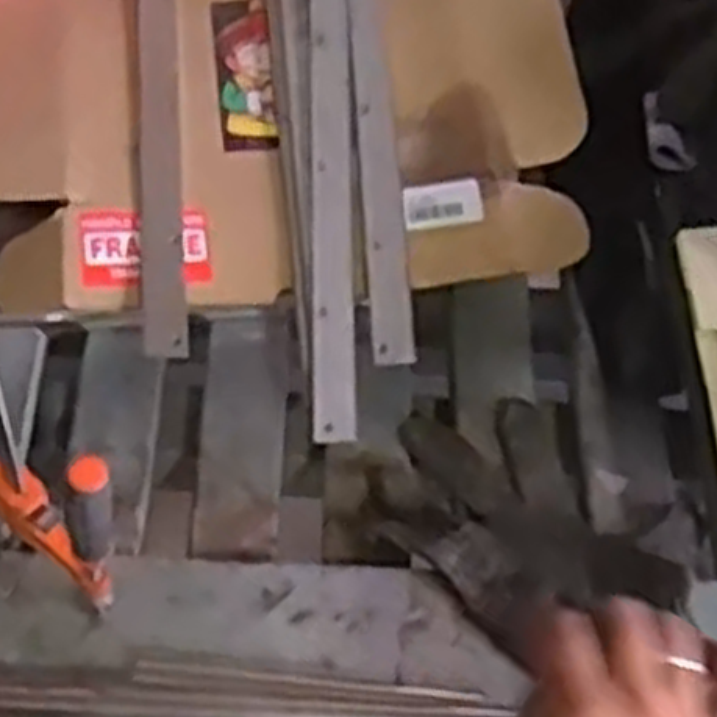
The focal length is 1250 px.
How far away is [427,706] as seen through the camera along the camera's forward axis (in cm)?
62.1

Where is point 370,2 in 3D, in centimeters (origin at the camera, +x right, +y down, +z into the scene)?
(0.7, -22.5, 80.7)

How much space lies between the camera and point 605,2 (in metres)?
0.89

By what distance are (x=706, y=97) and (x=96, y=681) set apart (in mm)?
483

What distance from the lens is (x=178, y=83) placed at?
2.572ft

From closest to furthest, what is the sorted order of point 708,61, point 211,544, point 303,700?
point 303,700 < point 211,544 < point 708,61

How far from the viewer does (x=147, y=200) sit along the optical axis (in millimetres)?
730

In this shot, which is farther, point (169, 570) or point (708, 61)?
point (708, 61)

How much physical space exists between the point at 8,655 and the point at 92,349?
0.20 m

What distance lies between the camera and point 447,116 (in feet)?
2.56

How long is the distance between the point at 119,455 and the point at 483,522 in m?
0.21

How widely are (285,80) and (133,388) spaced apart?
0.21m

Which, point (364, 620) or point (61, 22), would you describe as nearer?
point (364, 620)

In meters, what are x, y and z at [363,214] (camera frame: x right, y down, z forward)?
(0.002, -0.085, 0.745)

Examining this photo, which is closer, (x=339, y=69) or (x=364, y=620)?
(x=364, y=620)

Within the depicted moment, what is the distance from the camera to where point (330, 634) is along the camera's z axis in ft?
2.14

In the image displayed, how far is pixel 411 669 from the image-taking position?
64.0 centimetres

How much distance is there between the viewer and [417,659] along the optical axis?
64.3 centimetres

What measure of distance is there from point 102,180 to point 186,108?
7.4 centimetres

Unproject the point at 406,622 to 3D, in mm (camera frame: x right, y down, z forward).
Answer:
(26, 140, 657)

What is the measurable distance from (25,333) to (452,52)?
12.53 inches

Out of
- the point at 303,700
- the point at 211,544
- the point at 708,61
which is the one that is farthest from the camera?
the point at 708,61

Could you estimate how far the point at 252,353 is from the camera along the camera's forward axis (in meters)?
0.77
